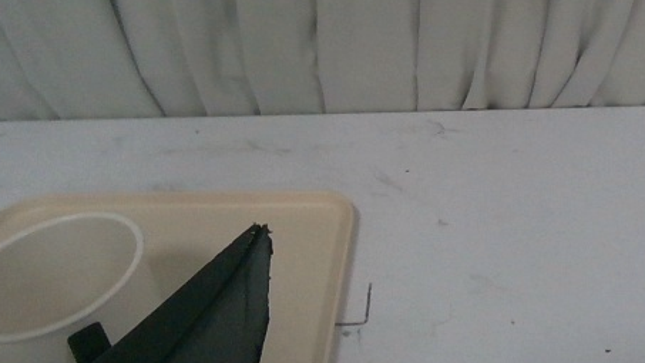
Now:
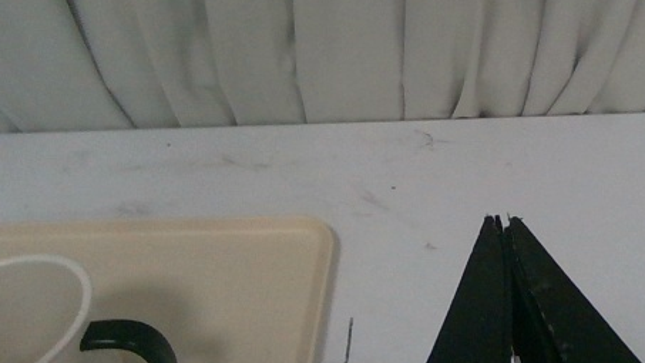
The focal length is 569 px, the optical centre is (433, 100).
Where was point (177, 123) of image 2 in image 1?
[204, 112]
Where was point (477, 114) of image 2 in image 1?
[486, 106]
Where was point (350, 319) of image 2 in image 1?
[369, 284]
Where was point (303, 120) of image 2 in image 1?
[322, 110]
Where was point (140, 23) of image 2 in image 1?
[175, 16]
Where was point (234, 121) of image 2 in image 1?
[257, 111]
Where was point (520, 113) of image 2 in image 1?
[526, 105]
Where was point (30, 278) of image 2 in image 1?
[86, 235]
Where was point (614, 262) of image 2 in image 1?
[613, 238]
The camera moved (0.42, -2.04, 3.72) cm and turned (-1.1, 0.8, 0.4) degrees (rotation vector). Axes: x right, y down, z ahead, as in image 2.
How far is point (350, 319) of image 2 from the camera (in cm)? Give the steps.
Same point in image 1: (369, 284)
Lens distortion: small
Without the rotation = (369, 284) rotated by (1.1, -0.8, -0.4) degrees = (363, 273)
Shift in y = 273 − 319 = -46 px
Pixels from centre = 273 − 100 = 173 px
Depth = (focal length × move down − pixels from centre × move ahead) / shift = (569 × (-2.04) − 173 × 3.72) / (-46) = (-1160.76 − 643.56) / (-46) = -1804.32 / (-46) = 39.2 cm
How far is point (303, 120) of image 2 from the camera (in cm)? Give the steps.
Same point in image 1: (322, 110)
Lens distortion: small
Without the rotation = (322, 110) rotated by (1.1, -0.8, -0.4) degrees = (314, 100)
Shift in y = 100 − 120 = -20 px
Pixels from centre = 100 − 100 = 0 px
Depth = (focal length × move down − pixels from centre × move ahead) / shift = (569 × (-2.04) − 0 × 3.72) / (-20) = (-1160.76 − 0) / (-20) = -1160.76 / (-20) = 58.0 cm
